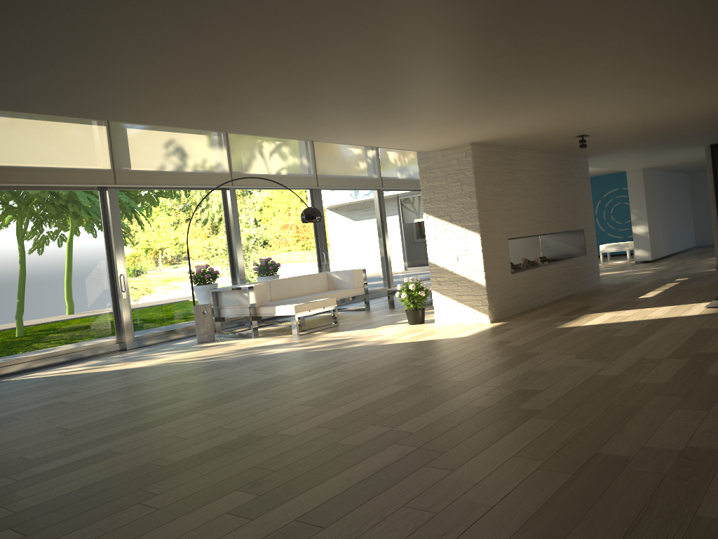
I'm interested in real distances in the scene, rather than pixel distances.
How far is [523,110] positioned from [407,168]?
7.74m

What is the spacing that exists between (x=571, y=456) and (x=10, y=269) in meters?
6.55

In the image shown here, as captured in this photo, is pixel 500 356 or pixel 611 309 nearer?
pixel 500 356

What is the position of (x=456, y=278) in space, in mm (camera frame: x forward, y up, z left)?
(6906, -186, -1079)

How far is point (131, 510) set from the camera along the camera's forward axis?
253 cm

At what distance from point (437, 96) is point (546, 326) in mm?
2784

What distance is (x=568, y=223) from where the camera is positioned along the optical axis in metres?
8.69

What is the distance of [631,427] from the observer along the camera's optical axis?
2861 millimetres

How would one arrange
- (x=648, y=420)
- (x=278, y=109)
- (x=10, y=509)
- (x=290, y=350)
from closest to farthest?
1. (x=10, y=509)
2. (x=648, y=420)
3. (x=278, y=109)
4. (x=290, y=350)

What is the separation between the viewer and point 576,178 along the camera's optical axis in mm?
9082

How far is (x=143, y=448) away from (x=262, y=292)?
4631mm

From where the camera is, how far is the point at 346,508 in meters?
2.31

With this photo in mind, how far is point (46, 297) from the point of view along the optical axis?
7271 millimetres

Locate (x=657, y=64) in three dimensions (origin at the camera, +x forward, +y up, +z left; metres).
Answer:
(4.13, 1.31, -1.98)

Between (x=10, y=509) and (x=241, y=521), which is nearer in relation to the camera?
(x=241, y=521)

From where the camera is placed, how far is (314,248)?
10627mm

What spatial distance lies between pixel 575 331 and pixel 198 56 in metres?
4.10

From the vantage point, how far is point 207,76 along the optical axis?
3298 millimetres

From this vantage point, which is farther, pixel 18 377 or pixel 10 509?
pixel 18 377

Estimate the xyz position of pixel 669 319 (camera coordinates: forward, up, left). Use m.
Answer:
(5.66, -0.53, -2.83)

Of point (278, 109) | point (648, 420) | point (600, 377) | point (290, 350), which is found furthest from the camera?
point (290, 350)

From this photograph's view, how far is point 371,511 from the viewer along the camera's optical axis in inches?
89.1

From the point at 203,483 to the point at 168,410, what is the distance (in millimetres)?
1653
